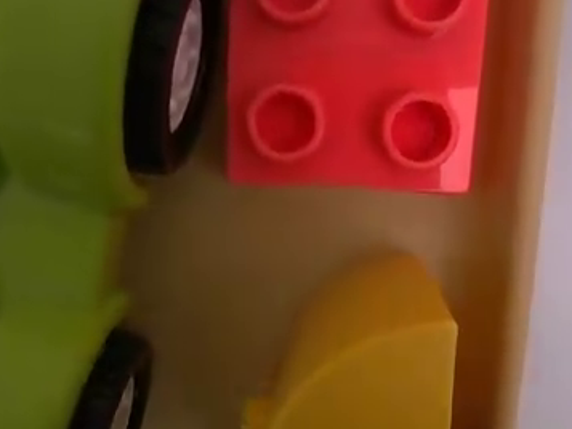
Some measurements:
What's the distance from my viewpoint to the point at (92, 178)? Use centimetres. about 6.6 centimetres
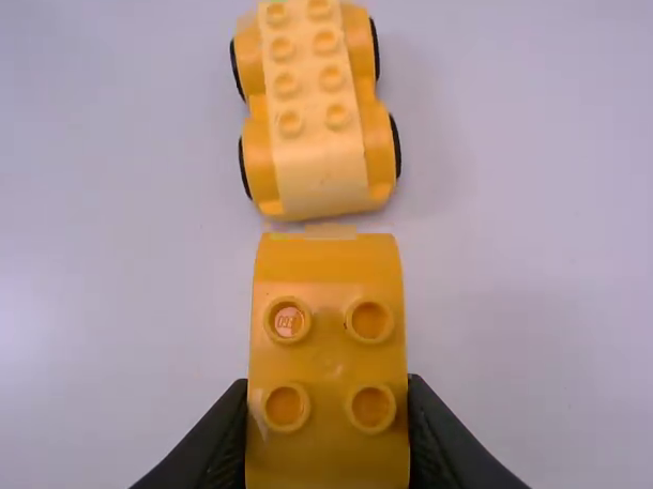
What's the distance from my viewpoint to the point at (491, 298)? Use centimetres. about 16.3 centimetres
